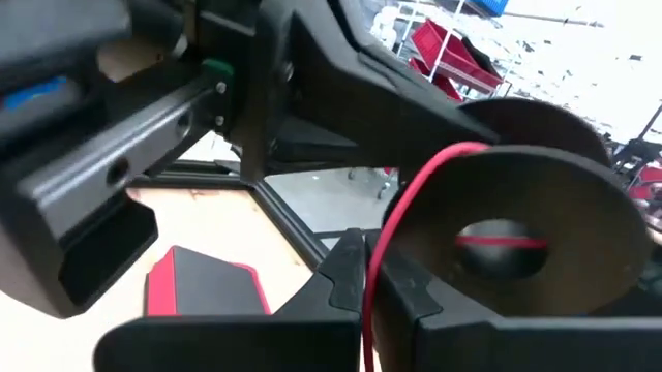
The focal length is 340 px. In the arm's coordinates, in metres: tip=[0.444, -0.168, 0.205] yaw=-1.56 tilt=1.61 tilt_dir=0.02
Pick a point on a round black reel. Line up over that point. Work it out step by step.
Round black reel: at (539, 186)
Spot straight below the gripper: (364, 244)
Gap right in the picture ≈ 0.031 m
Gap up in the picture ≈ -0.020 m (as if seen from straight overhead; perspective puts the point's pixel above the landing spot)
Picture right, in the arm's axes = (cos(yaw), sin(yaw)) = (cos(-1.56), sin(-1.56)) = (0.011, -1.000)
Picture up, in the arm's axes = (-sin(yaw), cos(yaw)) = (1.000, 0.011)
Move = gap right · picture right + gap up · picture up = 0.031 · (0.011, -1.000) + (-0.020) · (1.000, 0.011) = (-0.020, -0.031) m
New position = tip + move = (0.444, -0.168) + (-0.020, -0.031) = (0.424, -0.199) m
Distance to move = √((-0.020)² + (-0.031)²) = 0.037 m
Lined up before moving (within 0.02 m)? 0.037 ≥ 0.02, so no
